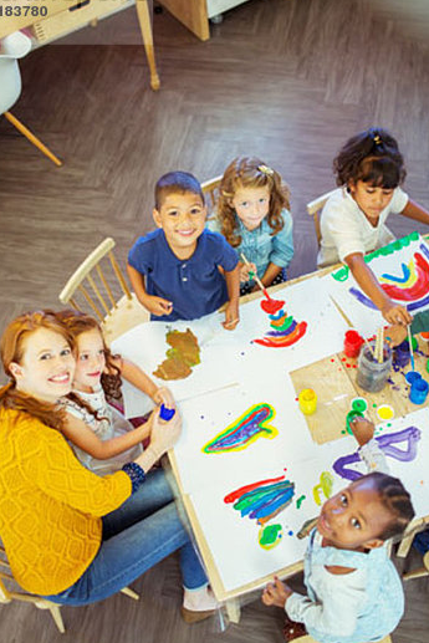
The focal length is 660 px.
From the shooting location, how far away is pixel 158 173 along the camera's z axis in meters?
3.40

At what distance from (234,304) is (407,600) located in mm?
1181

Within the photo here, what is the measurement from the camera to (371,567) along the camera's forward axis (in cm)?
156

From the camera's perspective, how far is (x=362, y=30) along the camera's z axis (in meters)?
3.86

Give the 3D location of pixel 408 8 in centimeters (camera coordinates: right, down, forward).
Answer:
(115, -185, 394)

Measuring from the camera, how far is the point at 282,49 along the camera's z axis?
3.83 m

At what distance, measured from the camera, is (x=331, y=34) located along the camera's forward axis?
385 centimetres

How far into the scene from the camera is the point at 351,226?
2188 millimetres

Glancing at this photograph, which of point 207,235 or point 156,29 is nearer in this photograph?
point 207,235

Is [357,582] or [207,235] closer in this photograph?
[357,582]

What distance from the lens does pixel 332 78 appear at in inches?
145

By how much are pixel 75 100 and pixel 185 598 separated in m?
2.74

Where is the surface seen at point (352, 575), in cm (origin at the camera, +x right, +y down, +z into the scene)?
(32, 59, 153)

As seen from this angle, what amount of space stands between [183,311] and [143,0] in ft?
6.30

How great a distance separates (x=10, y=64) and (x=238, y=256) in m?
1.59

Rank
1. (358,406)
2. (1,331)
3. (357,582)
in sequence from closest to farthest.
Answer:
(357,582) → (358,406) → (1,331)

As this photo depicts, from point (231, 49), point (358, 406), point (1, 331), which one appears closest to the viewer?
point (358, 406)

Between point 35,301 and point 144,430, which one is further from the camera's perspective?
point 35,301

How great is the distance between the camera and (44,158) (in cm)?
353

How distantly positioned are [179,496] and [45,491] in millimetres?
362

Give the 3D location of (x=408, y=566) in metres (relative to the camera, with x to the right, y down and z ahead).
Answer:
(0.67, 0.85, 2.30)

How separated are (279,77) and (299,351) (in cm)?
227

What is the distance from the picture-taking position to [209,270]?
2.14m
